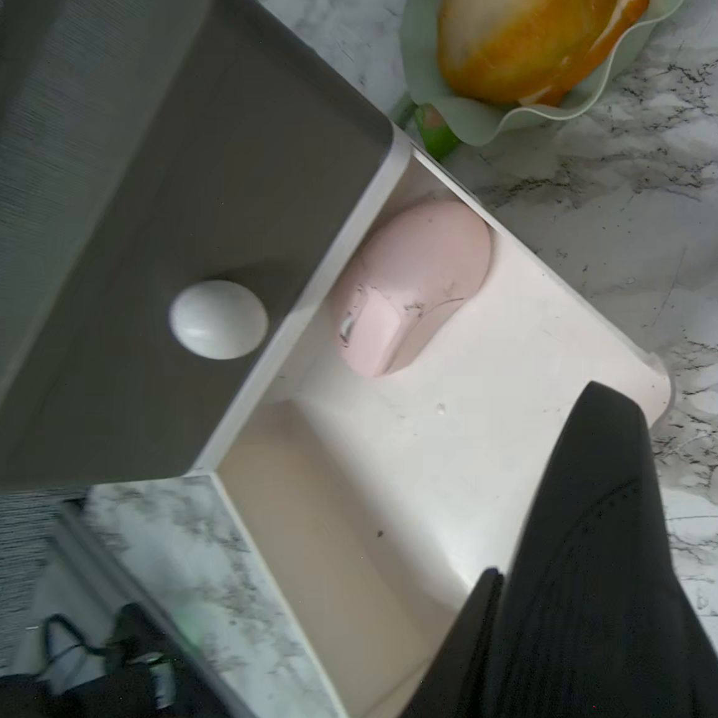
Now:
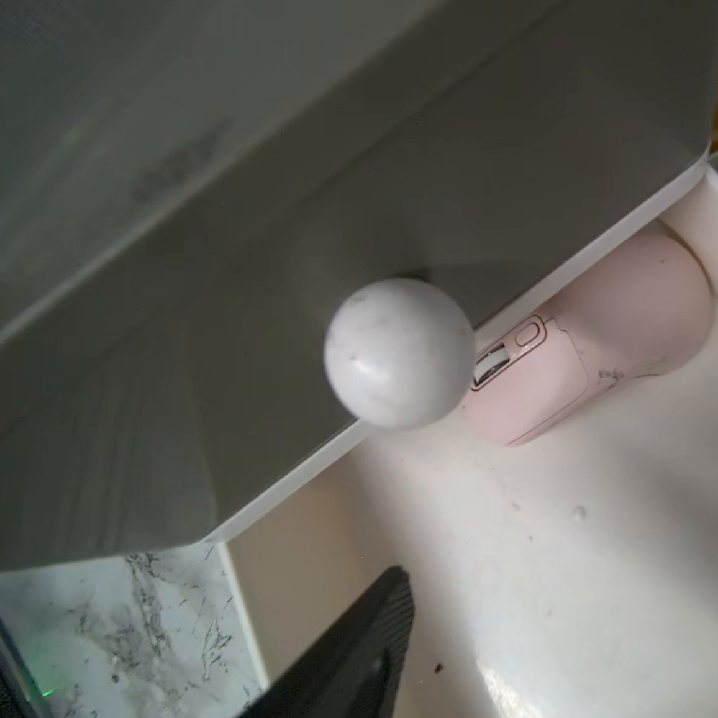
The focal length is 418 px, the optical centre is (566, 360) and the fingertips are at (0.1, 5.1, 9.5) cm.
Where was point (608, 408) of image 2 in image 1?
[444, 332]
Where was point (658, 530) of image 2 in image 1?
[490, 406]
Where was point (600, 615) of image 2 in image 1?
[467, 472]
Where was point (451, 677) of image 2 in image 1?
[390, 537]
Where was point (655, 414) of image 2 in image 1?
[473, 327]
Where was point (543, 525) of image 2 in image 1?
[421, 424]
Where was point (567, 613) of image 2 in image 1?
[447, 476]
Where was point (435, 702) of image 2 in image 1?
[383, 555]
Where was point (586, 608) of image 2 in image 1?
[458, 470]
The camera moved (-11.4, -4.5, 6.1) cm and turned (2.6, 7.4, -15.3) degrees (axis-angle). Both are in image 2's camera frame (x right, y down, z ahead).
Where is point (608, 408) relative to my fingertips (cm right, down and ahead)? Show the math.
Match in image 1: (444, 332)
Lens distortion: small
With the camera's turn undone = (444, 332) rotated by (-2.6, -7.4, 15.3) degrees = (394, 310)
Shift in x = 394 - 608 = -214 px
Pixels from centre = 394 - 566 = -172 px
Depth = (focal length * move right - pixels from centre * move ahead) / shift = (418 * (-11.4) - (-172) * 6.1) / (-214) = (-4765.2 - (-1049.2)) / (-214) = -3716 / (-214) = 17.4 cm
Right of the camera = (x - centre x) * depth / focal length = (608 - 566) * 17.4 / 418 = 1.7 cm
Down from the camera = (y - centre y) * depth / focal length = (408 - 360) * 17.4 / 418 = 2.0 cm
Offset = (right, down, depth) - fingertips = (1.7, 2.0, 17.4) - (0.1, 5.1, 9.5) = (1.6, -3.1, 7.9) cm
Would closing now pinch that exact spot? no
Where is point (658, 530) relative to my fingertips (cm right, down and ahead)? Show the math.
Match in image 1: (490, 406)
Lens distortion: small
With the camera's turn undone = (490, 406) rotated by (-2.6, -7.4, 15.3) degrees = (420, 397)
Shift in x = 420 - 658 = -238 px
Pixels from centre = 420 - 566 = -146 px
Depth = (focal length * move right - pixels from centre * move ahead) / shift = (418 * (-11.4) - (-146) * 6.1) / (-238) = (-4765.2 - (-890.6)) / (-238) = -3874.6 / (-238) = 16.3 cm
Right of the camera ≈ 3.6 cm
Down from the camera ≈ 6.2 cm
Offset = (right, down, depth) - fingertips = (3.6, 6.2, 16.3) - (0.1, 5.1, 9.5) = (3.5, 1.1, 6.8) cm
Would closing now pinch that exact spot? no
